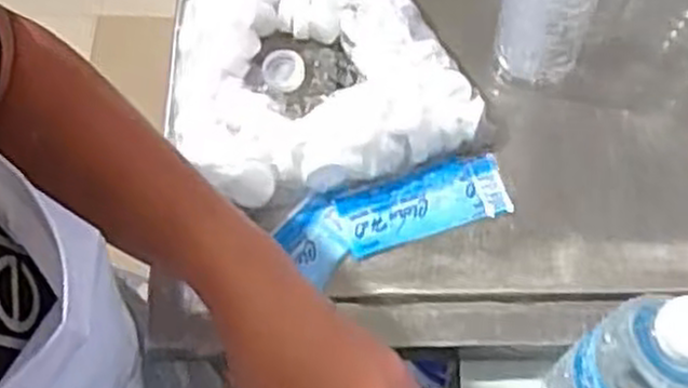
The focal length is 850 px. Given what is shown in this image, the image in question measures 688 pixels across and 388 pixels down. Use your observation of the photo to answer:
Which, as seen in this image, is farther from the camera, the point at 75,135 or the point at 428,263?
the point at 428,263

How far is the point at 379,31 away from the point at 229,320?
0.317 metres

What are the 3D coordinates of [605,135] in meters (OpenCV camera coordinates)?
(0.195, -0.044, 0.630)

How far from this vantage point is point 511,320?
22.24 inches

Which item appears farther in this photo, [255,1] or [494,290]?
[255,1]

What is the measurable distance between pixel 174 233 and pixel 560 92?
361mm

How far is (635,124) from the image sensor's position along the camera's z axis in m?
0.633

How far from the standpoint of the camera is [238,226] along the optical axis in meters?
0.411

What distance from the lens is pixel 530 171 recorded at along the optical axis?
62.6cm

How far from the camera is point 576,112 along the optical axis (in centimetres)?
63.8

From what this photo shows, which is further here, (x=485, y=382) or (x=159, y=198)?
(x=485, y=382)

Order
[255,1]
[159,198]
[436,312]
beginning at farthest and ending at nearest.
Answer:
1. [255,1]
2. [436,312]
3. [159,198]

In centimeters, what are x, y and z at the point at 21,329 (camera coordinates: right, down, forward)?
(-11.5, 4.8, 30.4)

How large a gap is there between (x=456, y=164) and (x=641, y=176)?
0.142 m

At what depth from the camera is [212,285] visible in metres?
0.396

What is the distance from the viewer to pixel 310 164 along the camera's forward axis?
1.900 feet

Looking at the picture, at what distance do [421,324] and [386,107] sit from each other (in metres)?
0.155

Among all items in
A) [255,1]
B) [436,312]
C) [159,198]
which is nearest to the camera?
[159,198]

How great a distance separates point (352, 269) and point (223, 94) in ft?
0.522

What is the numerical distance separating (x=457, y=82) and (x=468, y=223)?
10.2 centimetres

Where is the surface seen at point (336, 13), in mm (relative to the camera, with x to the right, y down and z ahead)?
(-6, -138, 645)

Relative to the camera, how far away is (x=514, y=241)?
599mm

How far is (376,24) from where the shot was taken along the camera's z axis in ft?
2.093
